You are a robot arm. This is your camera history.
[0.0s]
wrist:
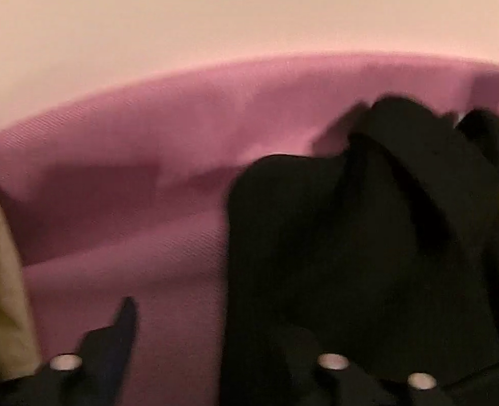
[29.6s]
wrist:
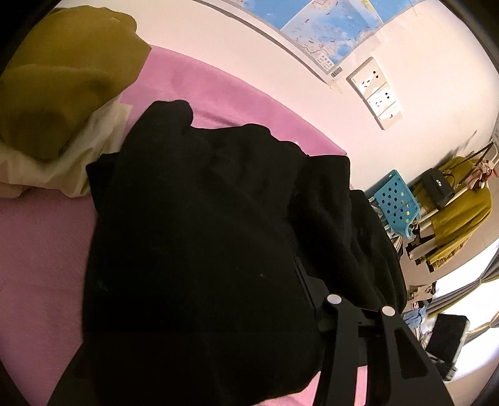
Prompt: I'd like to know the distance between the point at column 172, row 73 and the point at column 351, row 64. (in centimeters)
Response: Roughly 34.4 centimetres.

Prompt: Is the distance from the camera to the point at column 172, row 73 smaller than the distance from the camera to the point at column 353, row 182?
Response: Yes.

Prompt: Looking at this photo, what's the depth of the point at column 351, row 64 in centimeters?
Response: Roughly 26.3 centimetres.

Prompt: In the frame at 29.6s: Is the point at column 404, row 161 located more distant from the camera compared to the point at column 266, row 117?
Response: Yes.

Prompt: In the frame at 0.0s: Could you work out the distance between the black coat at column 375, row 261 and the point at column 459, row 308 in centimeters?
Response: Roughly 6.3 centimetres.

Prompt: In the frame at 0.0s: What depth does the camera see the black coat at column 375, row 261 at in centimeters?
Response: Roughly 16.0 centimetres.

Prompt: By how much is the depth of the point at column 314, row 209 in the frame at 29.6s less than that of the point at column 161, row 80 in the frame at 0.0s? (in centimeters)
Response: 5.2 centimetres.

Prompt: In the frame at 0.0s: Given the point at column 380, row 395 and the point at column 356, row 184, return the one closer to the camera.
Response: The point at column 380, row 395.

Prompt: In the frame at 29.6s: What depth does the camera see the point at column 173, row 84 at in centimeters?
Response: Roughly 24.2 centimetres.

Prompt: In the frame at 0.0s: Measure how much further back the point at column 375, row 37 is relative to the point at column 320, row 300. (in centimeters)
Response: Roughly 7.2 centimetres.

